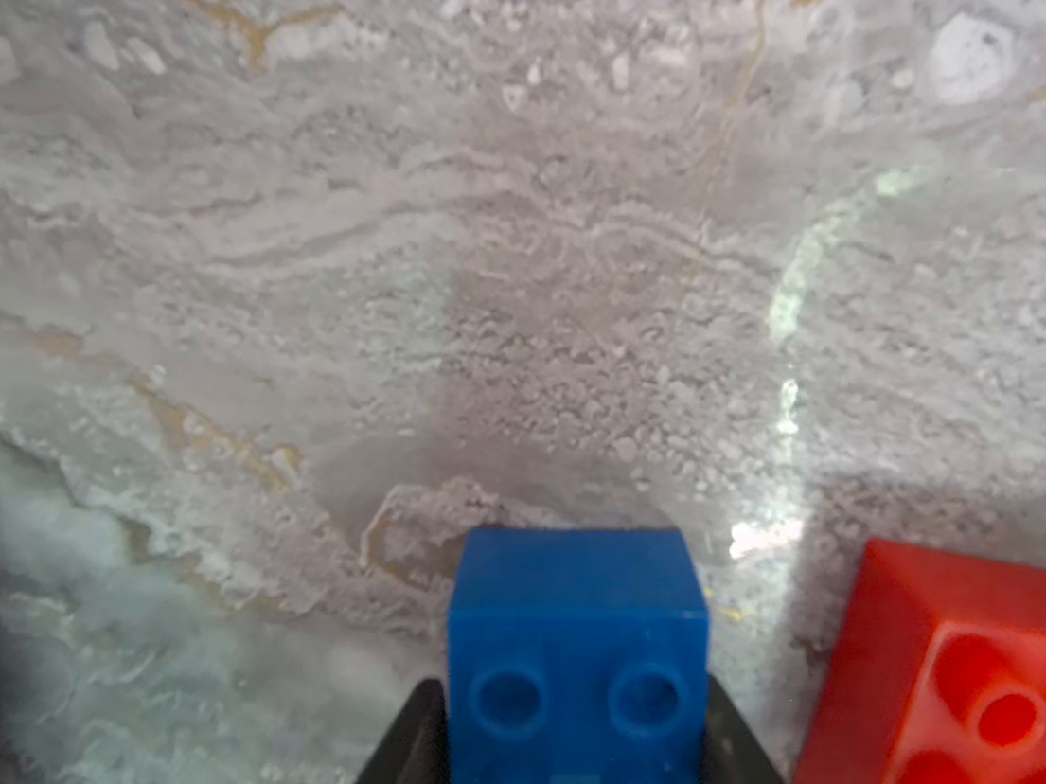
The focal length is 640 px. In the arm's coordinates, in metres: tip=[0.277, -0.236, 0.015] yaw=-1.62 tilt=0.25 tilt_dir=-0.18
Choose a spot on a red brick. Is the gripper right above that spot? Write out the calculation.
Red brick: at (985, 729)
Spot straight below the gripper: (569, 705)
Offset right in the picture: about 0.051 m
Offset up in the picture: about 0.009 m, after correcting for the viewing angle (in raw pixels, the point is below the landing spot)
Picture right, in the arm's axes = (cos(yaw), sin(yaw)) = (cos(-1.62), sin(-1.62)) = (-0.049, -0.999)
Picture up, in the arm's axes = (-sin(yaw), cos(yaw)) = (0.999, -0.049)
Move = offset right * picture right + offset up * picture up = 0.051 * (-0.049, -0.999) + 0.009 * (0.999, -0.049) = (0.006, -0.051) m
Goal = tip + move = (0.277, -0.236) + (0.006, -0.051) = (0.283, -0.287) m
Distance to move = sqrt(0.006^2 + (-0.051)^2) = 0.051 m
Lined up (within 0.02 m)? 0.051 >= 0.02, so no
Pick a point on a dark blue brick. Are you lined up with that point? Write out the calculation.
Dark blue brick: at (576, 632)
Spot straight below the gripper: (569, 705)
Offset right in the picture: about 0.000 m
Offset up in the picture: about 0.022 m
Picture right, in the arm's axes = (cos(yaw), sin(yaw)) = (cos(-1.62), sin(-1.62)) = (-0.049, -0.999)
Picture up, in the arm's axes = (-sin(yaw), cos(yaw)) = (0.999, -0.049)
Move = offset right * picture right + offset up * picture up = 0.000 * (-0.049, -0.999) + 0.022 * (0.999, -0.049) = (0.022, -0.001) m
Goal = tip + move = (0.277, -0.236) + (0.022, -0.001) = (0.299, -0.237) m
Distance to move = sqrt(0.022^2 + (-0.001)^2) = 0.022 m
Lined up (within 0.02 m)? 0.022 >= 0.02, so no
